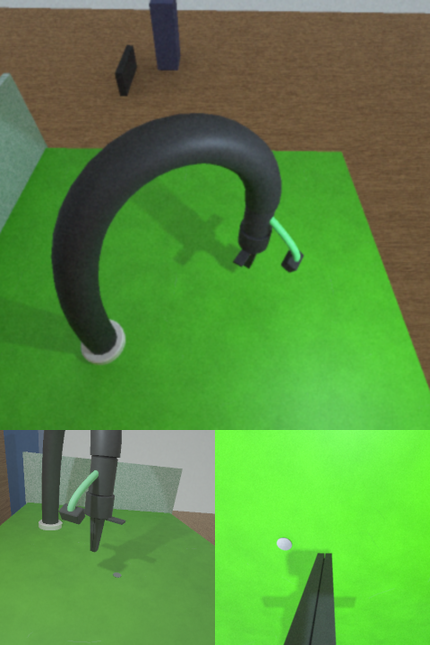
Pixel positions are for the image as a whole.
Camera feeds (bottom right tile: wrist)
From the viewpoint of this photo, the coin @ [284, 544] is 20 centimetres away.
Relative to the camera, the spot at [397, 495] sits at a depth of 15 centimetres.
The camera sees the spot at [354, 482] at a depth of 15 centimetres.
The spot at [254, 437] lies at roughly 14 centimetres from the camera.
